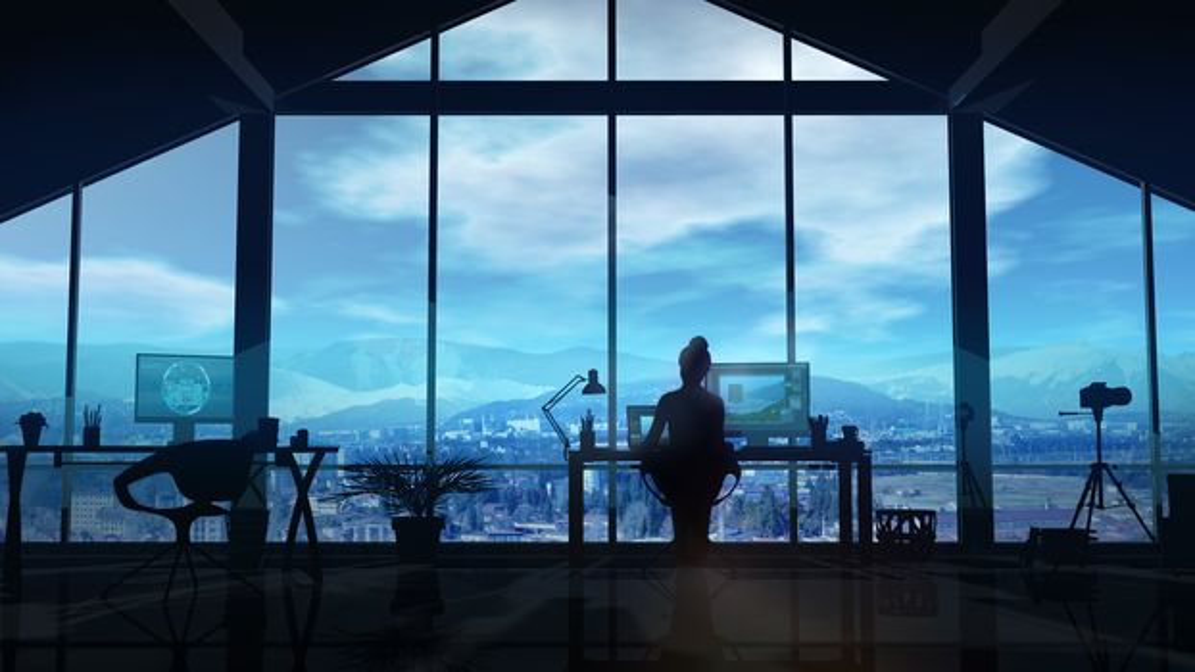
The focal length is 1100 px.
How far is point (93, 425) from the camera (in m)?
6.820
